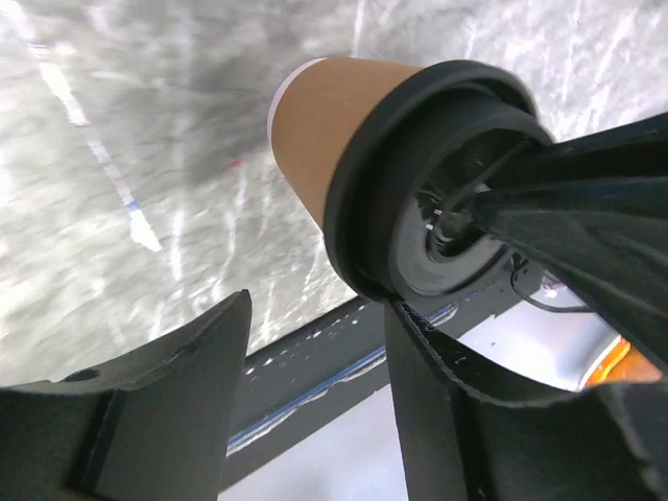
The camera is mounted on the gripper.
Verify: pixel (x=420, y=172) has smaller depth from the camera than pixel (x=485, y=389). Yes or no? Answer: No
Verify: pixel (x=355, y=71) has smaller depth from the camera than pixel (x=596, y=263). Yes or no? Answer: No
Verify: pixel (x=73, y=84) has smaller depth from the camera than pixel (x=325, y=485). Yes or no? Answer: Yes
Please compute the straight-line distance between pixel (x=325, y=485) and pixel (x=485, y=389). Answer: Best guess: 43.3 centimeters.
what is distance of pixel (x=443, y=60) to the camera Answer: About 22.2 centimeters from the camera.
